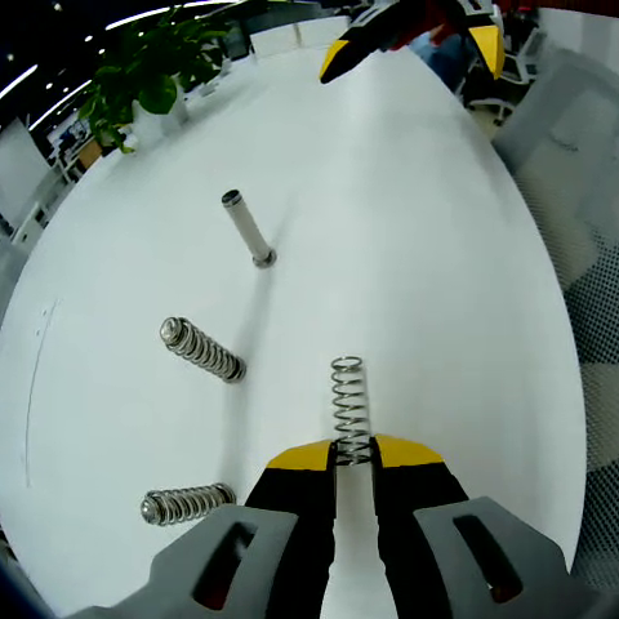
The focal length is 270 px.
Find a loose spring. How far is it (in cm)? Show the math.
Location: (348, 404)
Edge pixels: (332, 412), (370, 408)
Apparent size = sqrt((370 - 332)^2 + (412 - 408)^2) = 38 px
Real size ≈ 1.9 cm
Depth = focal length * real size / apparent size = 270 * 1.9 / 38 = 13.5 cm
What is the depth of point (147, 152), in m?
0.38
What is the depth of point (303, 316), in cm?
16.0
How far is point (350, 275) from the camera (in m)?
0.17
